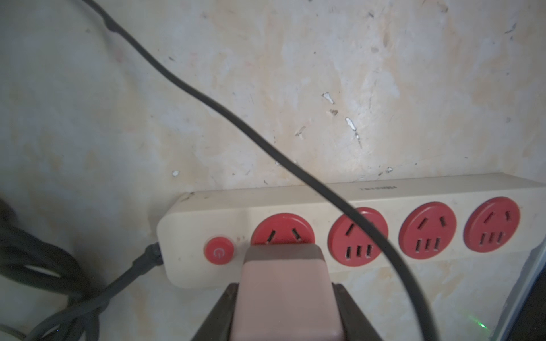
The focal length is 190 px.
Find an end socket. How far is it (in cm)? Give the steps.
Location: (282, 230)
Edge pixels: (255, 229), (311, 227)
Span in pixels = sqrt((311 - 255)**2 + (229 - 227)**2) = 56 px
Real span ~ 3.0 cm
Depth = focal length * real span / span in pixels = 190 * 3.0 / 56 = 10.2 cm
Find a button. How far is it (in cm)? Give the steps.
Location: (219, 251)
Edge pixels: (203, 250), (234, 250)
Span in pixels = 234 - 203 = 31 px
Real span ~ 1.5 cm
Depth = focal length * real span / span in pixels = 190 * 1.5 / 31 = 9.2 cm
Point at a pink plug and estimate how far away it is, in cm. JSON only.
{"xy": [282, 266], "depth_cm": 8.5}
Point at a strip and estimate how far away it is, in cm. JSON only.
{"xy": [414, 193], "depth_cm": 11.2}
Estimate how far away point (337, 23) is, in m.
0.102
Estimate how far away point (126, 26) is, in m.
0.090
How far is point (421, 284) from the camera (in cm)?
16.6
